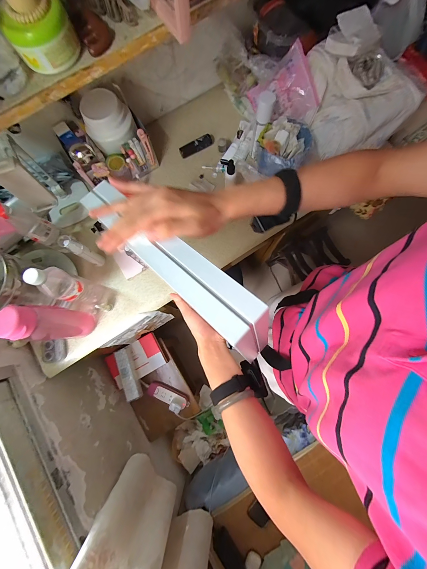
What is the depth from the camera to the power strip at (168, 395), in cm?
92.6
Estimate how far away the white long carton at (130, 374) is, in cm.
87.2
